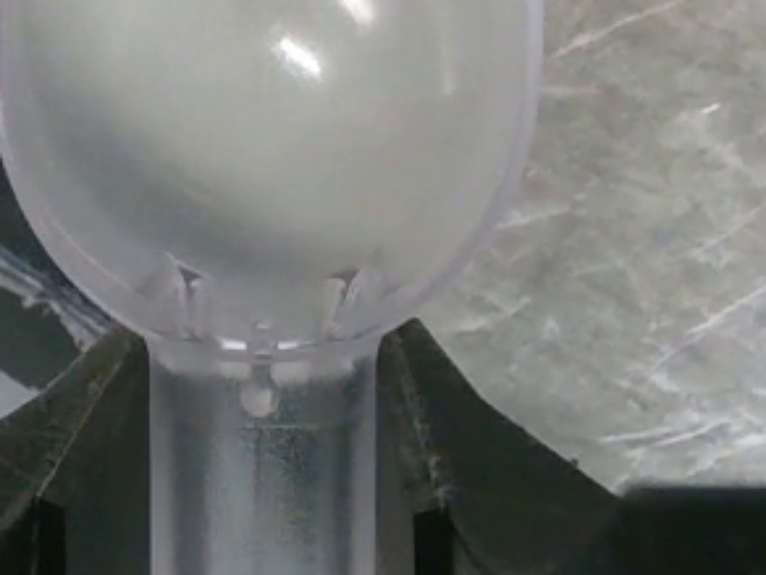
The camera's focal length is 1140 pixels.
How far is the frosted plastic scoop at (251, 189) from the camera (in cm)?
12.3
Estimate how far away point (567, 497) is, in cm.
8.3
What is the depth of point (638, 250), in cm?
32.7
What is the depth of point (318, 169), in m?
0.119
